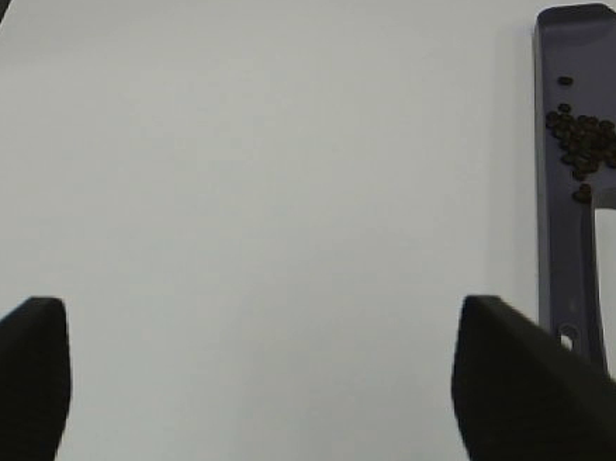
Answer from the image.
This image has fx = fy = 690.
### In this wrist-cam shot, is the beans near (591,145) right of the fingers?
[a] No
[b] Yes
[b]

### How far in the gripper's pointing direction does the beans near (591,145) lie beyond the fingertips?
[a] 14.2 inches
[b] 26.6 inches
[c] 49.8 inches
[a]

